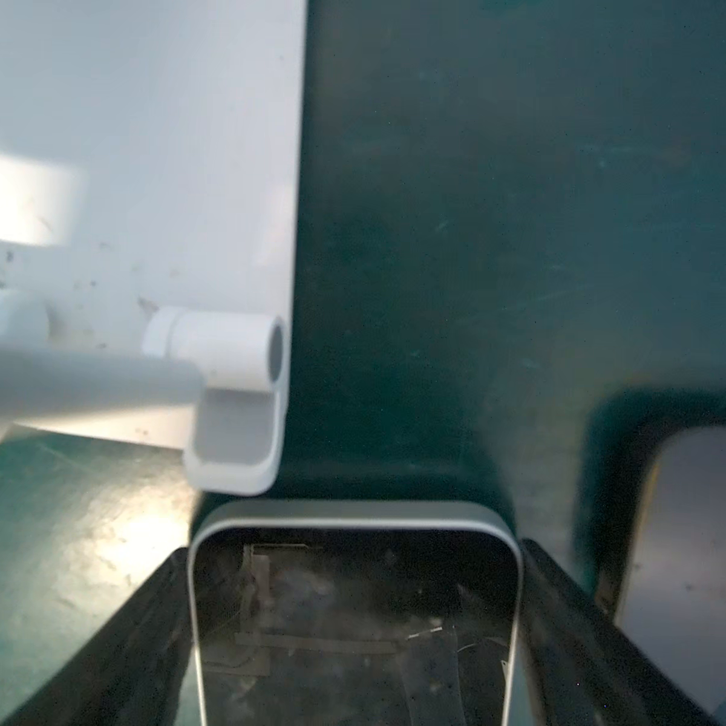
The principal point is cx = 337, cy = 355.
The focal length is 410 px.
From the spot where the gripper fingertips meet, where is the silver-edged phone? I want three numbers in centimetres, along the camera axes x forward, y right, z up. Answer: -0.8, 0.2, -0.8
